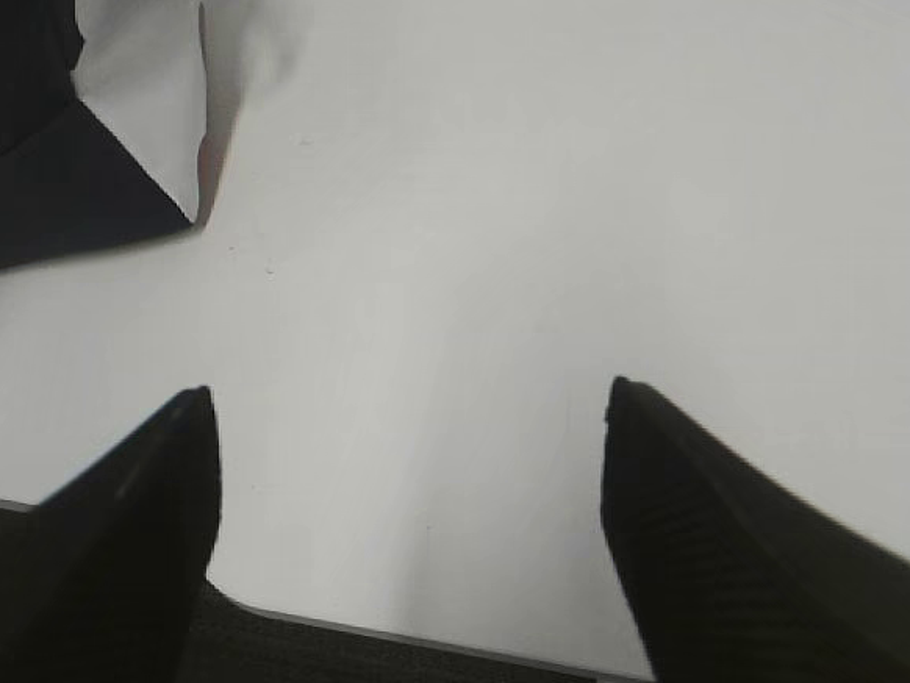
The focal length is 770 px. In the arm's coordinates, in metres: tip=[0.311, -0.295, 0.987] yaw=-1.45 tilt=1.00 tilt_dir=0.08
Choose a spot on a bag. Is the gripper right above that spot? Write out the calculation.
Bag: pixel (61, 77)
Going straight down, the gripper lands at: (369, 652)
Gap right in the picture ≈ -0.146 m
Gap up in the picture ≈ 0.228 m
Picture right, in the arm's axes = (cos(yaw), sin(yaw)) = (cos(-1.45), sin(-1.45)) = (0.121, -0.993)
Picture up, in the arm's axes = (-sin(yaw), cos(yaw)) = (0.993, 0.121)
Move = gap right × picture right + gap up × picture up = -0.146 × (0.121, -0.993) + 0.228 × (0.993, 0.121) = (0.209, 0.173) m
Goal = tip + move = (0.311, -0.295) + (0.209, 0.173) = (0.520, -0.122) m
Distance to move = √(0.209² + 0.173²) = 0.271 m
Lined up (within 0.02 m)? 0.271 ≥ 0.02, so no
